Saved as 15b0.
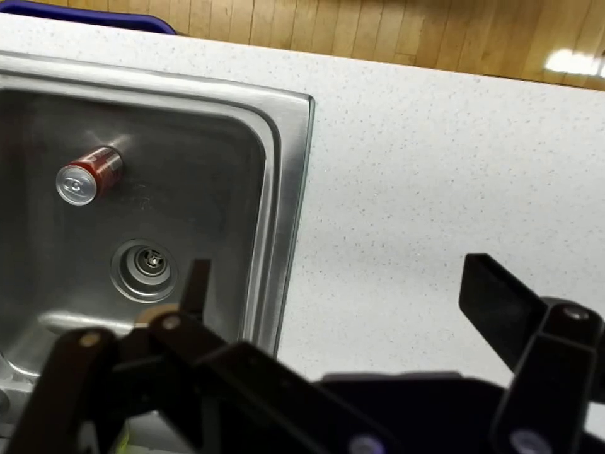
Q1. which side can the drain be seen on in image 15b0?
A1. left

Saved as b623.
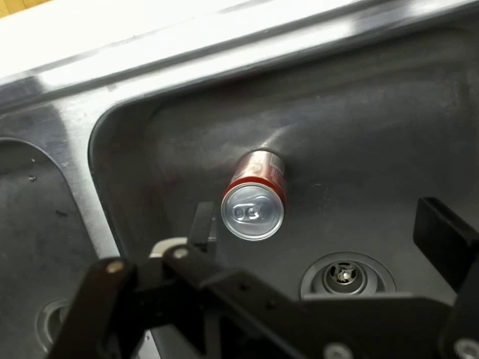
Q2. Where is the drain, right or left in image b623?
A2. right

